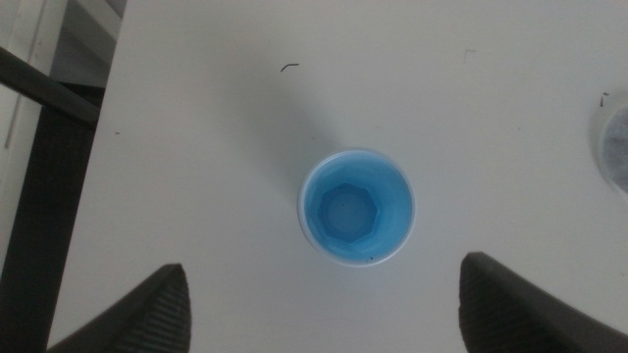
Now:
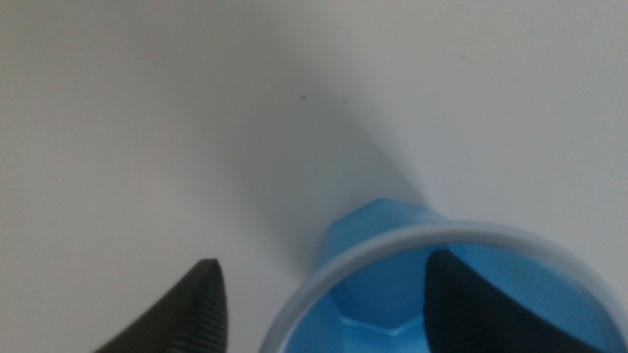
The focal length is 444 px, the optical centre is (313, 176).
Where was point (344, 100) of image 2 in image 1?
[325, 148]
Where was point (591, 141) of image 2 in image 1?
[426, 168]
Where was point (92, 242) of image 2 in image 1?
[216, 202]
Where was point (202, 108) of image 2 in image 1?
[268, 149]
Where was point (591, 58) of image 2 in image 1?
[424, 136]
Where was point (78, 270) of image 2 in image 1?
[208, 214]
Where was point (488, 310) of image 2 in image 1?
on the gripper
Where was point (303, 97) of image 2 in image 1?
[309, 147]
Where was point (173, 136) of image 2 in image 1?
[255, 160]
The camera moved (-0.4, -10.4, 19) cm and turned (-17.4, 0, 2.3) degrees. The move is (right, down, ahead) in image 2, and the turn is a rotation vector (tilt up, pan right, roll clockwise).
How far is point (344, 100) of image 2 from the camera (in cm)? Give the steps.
In image 1: (325, 148)
Lens distortion: small
Without the rotation = (325, 148) rotated by (17.4, 0, -2.3) degrees = (322, 5)
Parallax in y = 5 - 100 = -95 px
Pixels from centre = 5 - 176 = -171 px
Depth = (focal length * move down - pixels from centre * move ahead) / parallax = (444 * (-10.4) - (-171) * 19) / (-95) = (-4617.6 - (-3249)) / (-95) = -1368.6 / (-95) = 14.4 cm
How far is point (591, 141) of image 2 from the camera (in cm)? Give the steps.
In image 1: (426, 168)
Lens distortion: small
Without the rotation = (426, 168) rotated by (17.4, 0, -2.3) degrees = (429, 23)
Parallax in x = 429 - 591 = -162 px
Pixels from centre = 429 - 313 = 116 px
Depth = (focal length * move right - pixels from centre * move ahead) / parallax = (444 * (-0.4) - 116 * 19) / (-162) = (-177.6 - 2204) / (-162) = -2381.6 / (-162) = 14.7 cm
